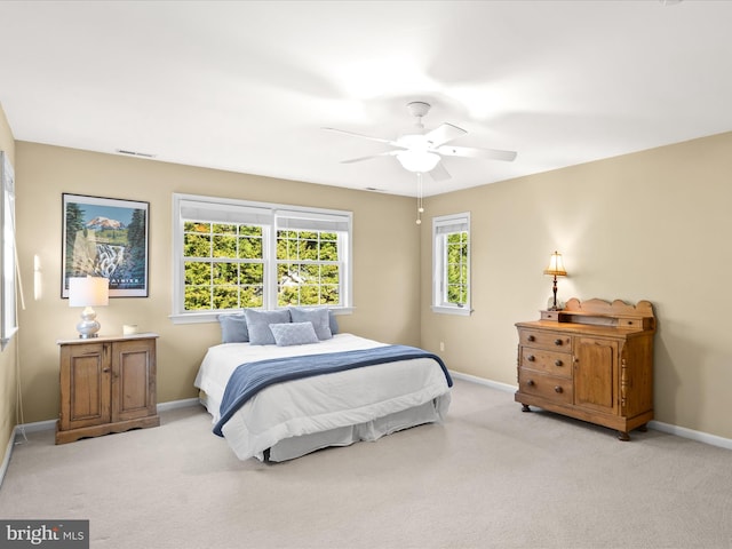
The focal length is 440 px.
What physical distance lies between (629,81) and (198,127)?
3079 mm

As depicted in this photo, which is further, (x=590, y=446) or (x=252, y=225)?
(x=252, y=225)

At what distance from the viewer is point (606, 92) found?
2.84 meters

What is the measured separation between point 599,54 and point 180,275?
4.15m

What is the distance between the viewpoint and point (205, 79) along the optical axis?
2691 millimetres

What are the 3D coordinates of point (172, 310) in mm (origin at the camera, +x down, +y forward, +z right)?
(378, 4641, -2036)

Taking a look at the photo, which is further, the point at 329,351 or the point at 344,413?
the point at 329,351

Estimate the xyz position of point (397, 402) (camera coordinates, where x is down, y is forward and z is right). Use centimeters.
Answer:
(112, 388, 28)

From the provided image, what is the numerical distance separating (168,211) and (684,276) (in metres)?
4.97

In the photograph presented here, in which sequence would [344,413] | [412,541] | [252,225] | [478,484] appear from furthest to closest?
[252,225]
[344,413]
[478,484]
[412,541]

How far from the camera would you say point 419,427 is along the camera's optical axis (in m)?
4.08

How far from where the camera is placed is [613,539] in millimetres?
2357

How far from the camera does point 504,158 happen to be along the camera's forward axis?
3.19 meters

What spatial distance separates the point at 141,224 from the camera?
176 inches

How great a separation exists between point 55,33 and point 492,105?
2581mm

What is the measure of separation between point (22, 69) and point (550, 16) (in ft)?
9.47

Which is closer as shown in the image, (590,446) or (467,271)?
(590,446)

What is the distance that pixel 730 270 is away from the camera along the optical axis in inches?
142

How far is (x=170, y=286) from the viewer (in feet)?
15.2

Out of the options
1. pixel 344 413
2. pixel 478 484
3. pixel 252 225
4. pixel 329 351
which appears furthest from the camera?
pixel 252 225

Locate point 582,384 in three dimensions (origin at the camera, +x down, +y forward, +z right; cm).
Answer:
(102, 407, 200)

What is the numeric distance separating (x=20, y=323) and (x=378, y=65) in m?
3.77

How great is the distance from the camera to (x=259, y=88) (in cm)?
282
